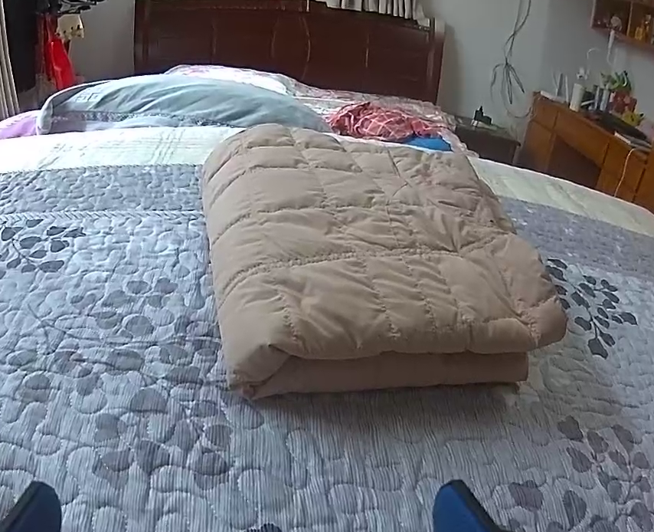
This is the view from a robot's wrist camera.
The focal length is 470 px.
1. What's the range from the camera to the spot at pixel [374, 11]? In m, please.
Estimated at 2.459 m.
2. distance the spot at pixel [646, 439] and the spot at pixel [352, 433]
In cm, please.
Somewhere around 26.0 cm.
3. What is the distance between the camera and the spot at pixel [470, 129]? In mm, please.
Maybe 2594 mm.
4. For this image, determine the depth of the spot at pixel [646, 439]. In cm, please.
I'd say 30.6 cm.
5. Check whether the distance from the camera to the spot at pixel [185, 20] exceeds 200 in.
no
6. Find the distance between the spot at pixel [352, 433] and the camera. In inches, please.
10.8 in.
